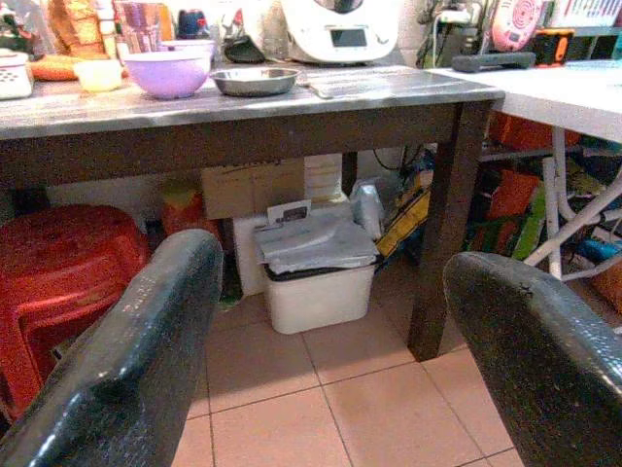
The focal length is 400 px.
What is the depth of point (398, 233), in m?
1.212
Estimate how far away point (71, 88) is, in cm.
76.3
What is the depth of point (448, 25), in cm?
110.5
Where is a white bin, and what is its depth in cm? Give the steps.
Position in the image: (327, 299)
Opposite edges: (268, 303), (368, 297)
Apparent span = √((368 − 268)² + (303 − 297)²) = 100 px
Physical span ≈ 29.7 cm
Depth = focal length × physical span / apparent span = 400 × 29.7 / 100 = 118.8 cm
